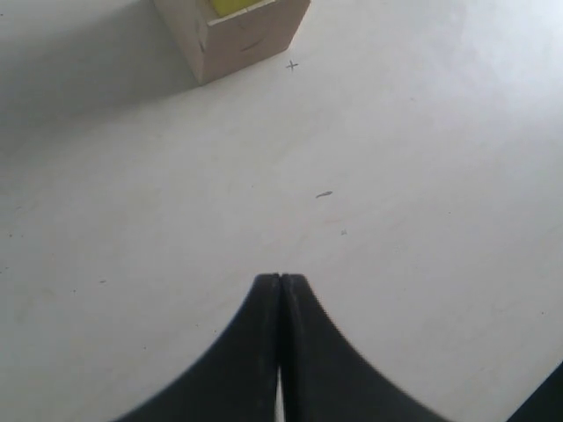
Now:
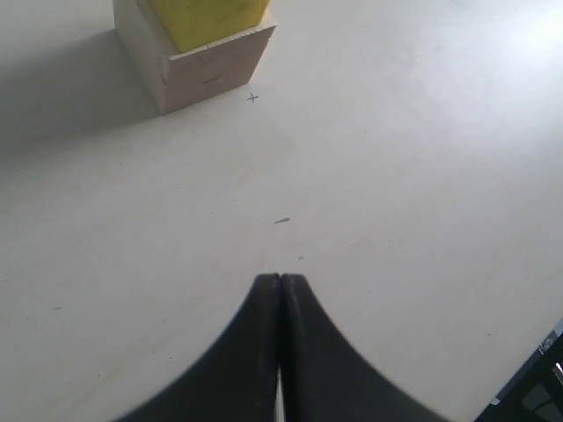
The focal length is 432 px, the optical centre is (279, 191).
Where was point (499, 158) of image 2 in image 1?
[558, 126]
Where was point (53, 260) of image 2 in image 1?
[97, 233]
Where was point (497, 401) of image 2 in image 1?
[546, 383]
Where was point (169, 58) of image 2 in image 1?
[208, 23]
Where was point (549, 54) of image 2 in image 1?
out of view
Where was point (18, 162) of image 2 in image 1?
[59, 135]
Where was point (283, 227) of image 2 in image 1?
[325, 201]
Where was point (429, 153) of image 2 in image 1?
[481, 121]
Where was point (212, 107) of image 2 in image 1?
[250, 76]
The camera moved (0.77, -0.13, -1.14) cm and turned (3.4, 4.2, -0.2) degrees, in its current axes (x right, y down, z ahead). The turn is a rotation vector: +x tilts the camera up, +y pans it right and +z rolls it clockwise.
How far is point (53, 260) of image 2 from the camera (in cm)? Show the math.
Match in image 1: (97, 233)
Lens distortion: small
Corrected for the turn = (97, 233) rotated by (-3.4, -4.2, 0.2) degrees = (57, 260)
Disparity in x = 57 - 53 = 4 px, too small to triangulate
Estimated depth ≈ 28.9 cm
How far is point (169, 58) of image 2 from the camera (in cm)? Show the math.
Match in image 1: (208, 23)
Lens distortion: small
Corrected for the turn = (208, 23) rotated by (-3.4, -4.2, 0.2) degrees = (177, 49)
Disparity in y = 49 - 58 = -9 px, too small to triangulate
Estimated depth ≈ 26.1 cm
